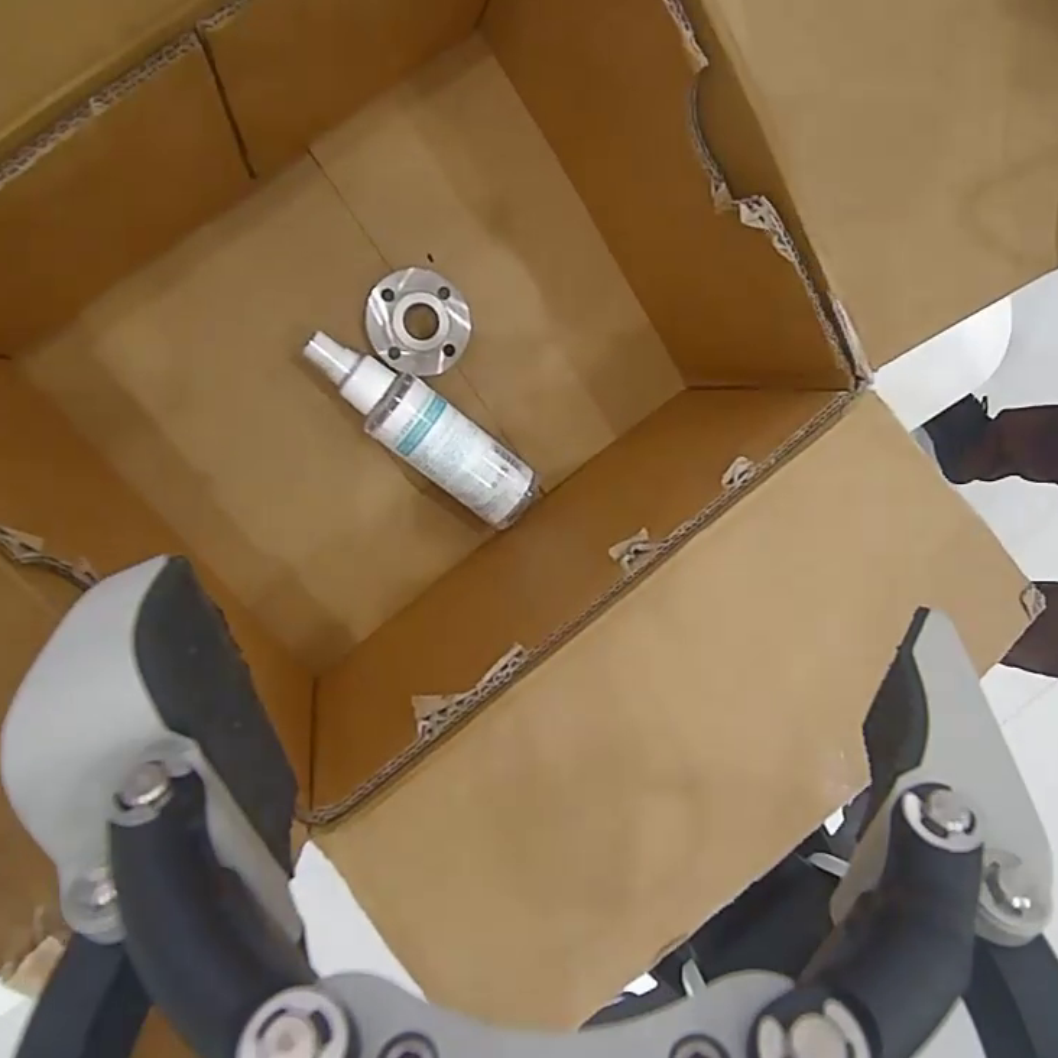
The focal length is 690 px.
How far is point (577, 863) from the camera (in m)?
0.259
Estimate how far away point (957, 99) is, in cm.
24.9
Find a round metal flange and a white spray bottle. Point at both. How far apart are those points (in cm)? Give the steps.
Round metal flange: at (416, 321), depth ≈ 36.0 cm
White spray bottle: at (428, 437), depth ≈ 34.4 cm
Gap in the image plane ≈ 6.5 cm
Depth gap = 36.0 − 34.4 = 1.6 cm
Total distance = √(gap in the image plane² + depth gap²) = √(6.5² + 1.6²) = 6.7 cm
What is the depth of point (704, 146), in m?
0.271
